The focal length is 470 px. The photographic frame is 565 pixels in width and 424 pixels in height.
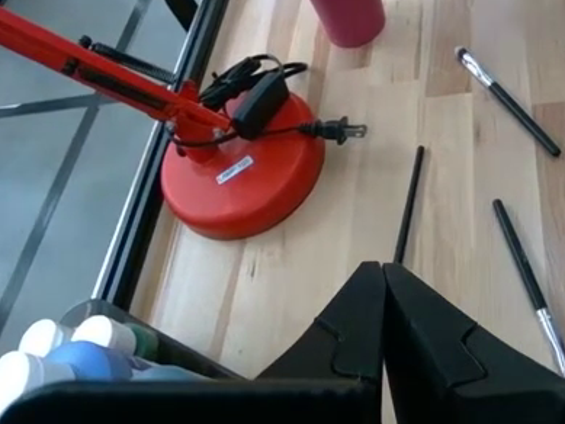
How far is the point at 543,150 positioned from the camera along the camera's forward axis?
1.045 ft

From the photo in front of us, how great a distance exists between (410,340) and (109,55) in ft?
1.09

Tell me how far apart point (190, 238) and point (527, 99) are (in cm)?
29.6

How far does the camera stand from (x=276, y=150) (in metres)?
0.39

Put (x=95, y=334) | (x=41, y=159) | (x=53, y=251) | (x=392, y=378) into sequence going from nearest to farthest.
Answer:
(x=392, y=378) < (x=95, y=334) < (x=53, y=251) < (x=41, y=159)

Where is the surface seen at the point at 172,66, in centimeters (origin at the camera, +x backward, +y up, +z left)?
(-204.1, 61.2, 45.6)

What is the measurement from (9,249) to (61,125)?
1.896 ft

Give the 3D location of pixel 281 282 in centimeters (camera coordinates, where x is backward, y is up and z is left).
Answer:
(-35.7, -5.3, 0.0)

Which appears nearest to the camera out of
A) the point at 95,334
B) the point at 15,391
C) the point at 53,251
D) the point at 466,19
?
the point at 15,391

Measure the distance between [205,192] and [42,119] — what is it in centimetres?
211.6

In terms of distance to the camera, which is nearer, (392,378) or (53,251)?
(392,378)

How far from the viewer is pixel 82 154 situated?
6.502 feet

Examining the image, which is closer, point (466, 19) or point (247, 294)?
point (247, 294)

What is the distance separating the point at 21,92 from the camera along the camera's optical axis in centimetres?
241.7

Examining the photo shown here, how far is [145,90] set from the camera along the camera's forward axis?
0.35 m

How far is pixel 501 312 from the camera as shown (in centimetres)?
28.1

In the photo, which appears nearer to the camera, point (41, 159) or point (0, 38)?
point (0, 38)

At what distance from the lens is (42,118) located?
7.310ft

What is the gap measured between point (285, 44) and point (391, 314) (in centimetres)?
44.7

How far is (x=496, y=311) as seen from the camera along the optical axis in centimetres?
28.2

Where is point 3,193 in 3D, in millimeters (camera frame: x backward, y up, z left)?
(-2067, 74, 1131)

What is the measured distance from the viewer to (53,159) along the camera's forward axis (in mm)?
2050

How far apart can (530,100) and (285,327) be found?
0.25 m
